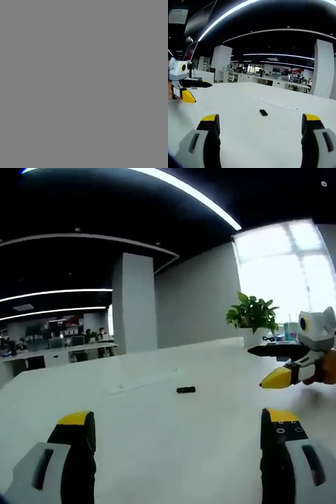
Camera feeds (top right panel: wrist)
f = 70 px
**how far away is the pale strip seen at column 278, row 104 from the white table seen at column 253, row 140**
about 266 mm

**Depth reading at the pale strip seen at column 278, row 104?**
about 356 mm

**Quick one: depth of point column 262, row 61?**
about 4525 mm

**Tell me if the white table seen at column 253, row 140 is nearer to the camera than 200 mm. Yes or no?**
yes

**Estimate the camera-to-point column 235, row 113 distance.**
about 236 mm

